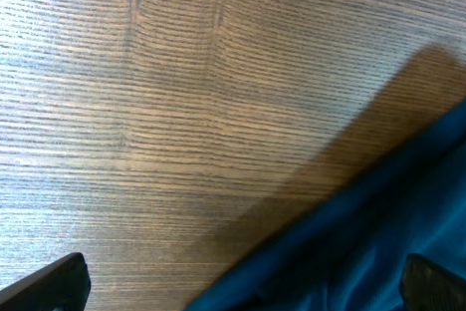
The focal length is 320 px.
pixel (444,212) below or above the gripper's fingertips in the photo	Above.
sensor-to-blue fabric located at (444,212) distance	17.5 cm.
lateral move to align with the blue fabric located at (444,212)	Right 10.8 cm.
